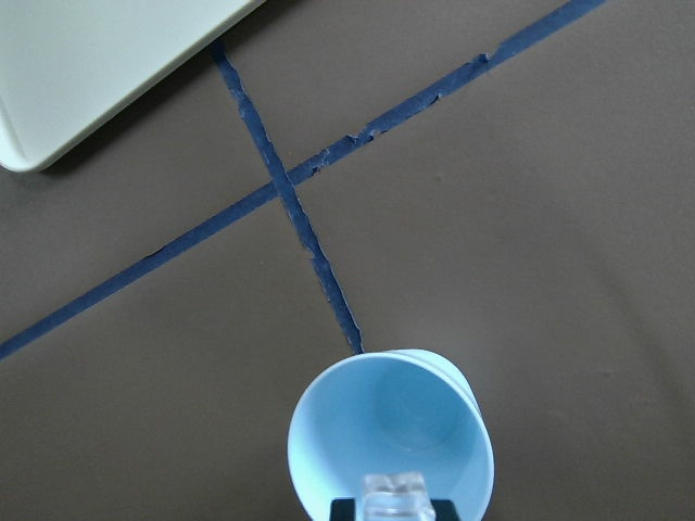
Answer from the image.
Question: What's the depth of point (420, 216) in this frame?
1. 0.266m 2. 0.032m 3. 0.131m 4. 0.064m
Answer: 1. 0.266m

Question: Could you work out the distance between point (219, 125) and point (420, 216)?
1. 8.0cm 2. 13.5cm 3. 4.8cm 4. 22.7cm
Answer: 2. 13.5cm

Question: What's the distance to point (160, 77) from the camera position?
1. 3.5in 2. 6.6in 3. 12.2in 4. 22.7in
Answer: 3. 12.2in

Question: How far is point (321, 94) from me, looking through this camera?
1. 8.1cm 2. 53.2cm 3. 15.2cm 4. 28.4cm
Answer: 4. 28.4cm

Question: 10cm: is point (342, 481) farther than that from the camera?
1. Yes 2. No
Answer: 1. Yes

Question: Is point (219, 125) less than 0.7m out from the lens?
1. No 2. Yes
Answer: 2. Yes

